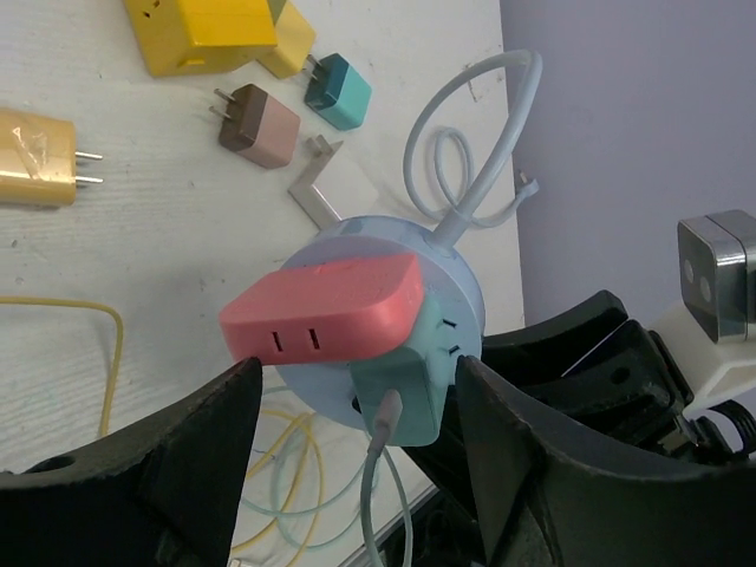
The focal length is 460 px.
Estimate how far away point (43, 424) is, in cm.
24.1
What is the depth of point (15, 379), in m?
0.232
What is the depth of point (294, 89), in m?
0.355
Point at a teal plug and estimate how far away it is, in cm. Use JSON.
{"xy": [337, 95], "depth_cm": 35.2}
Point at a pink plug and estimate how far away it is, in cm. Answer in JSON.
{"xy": [347, 310], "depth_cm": 13.3}
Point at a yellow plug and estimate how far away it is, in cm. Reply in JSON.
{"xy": [38, 144], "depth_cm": 21.4}
